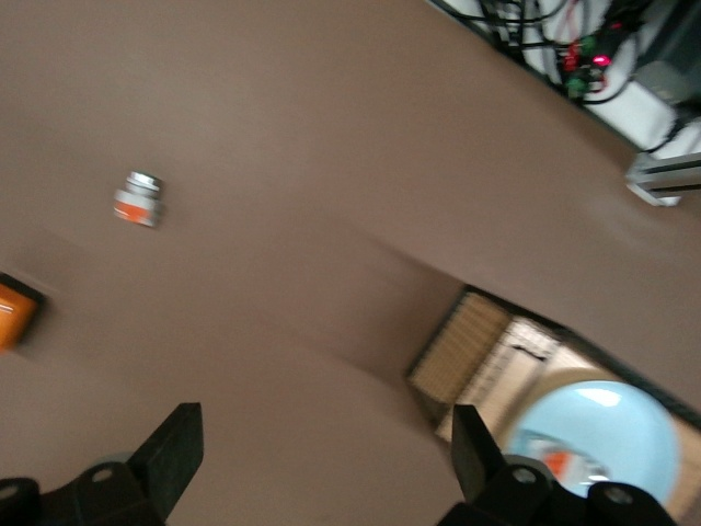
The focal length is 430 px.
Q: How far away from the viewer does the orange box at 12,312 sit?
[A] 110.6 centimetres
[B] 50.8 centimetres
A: [B]
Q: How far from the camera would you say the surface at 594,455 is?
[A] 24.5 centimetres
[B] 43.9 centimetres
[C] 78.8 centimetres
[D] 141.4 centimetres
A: [B]
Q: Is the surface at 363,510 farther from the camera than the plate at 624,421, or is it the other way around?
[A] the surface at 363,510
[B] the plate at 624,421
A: [A]
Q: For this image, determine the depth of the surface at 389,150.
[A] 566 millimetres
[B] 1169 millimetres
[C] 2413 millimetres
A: [A]
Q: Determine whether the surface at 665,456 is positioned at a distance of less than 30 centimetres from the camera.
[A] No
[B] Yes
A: [A]
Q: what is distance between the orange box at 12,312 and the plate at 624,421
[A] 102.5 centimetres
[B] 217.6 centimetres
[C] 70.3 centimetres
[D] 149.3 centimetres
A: [C]
